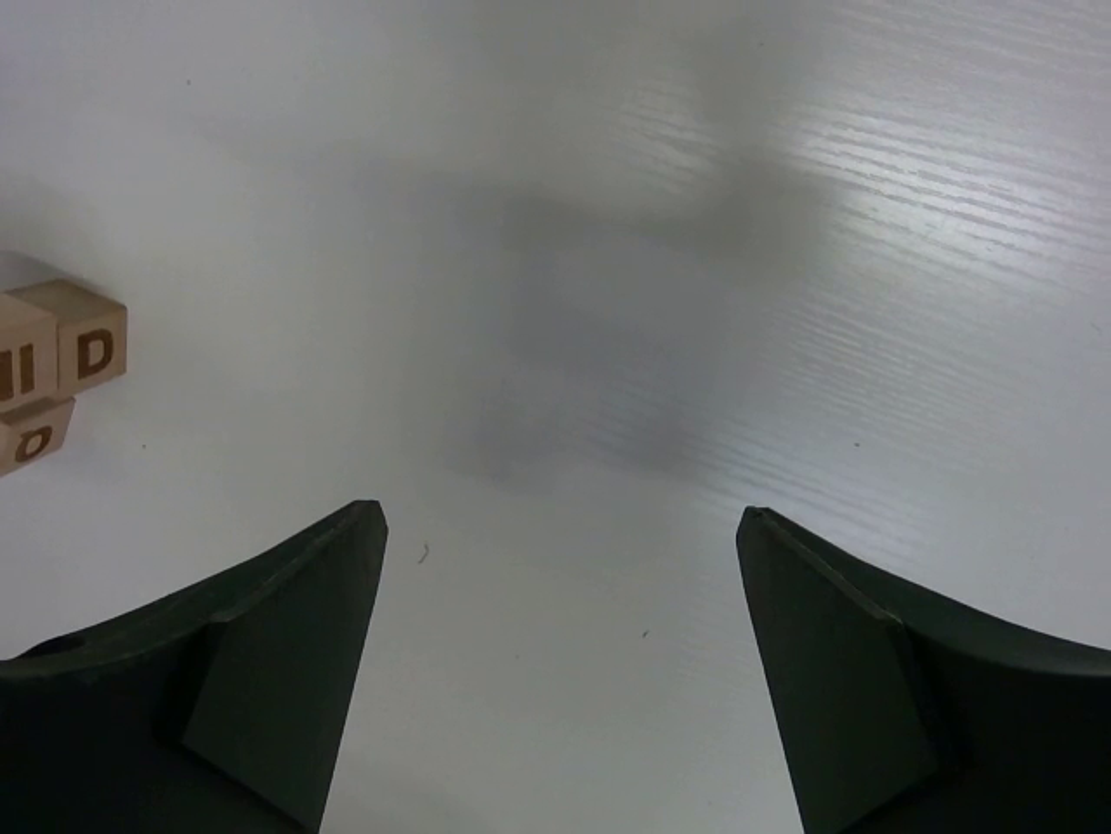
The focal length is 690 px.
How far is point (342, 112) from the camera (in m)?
0.206
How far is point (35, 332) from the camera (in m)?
0.221
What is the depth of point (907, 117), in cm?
17.3
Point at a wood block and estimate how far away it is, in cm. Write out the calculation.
Pixel: (28, 329)
Edge pixels: (28, 304), (28, 402)
Span in the image = 402 - 304 = 98 px
Physical span ≈ 3.2 cm
Depth = focal length * physical span / span in the image = 690 * 3.2 / 98 = 22.5 cm
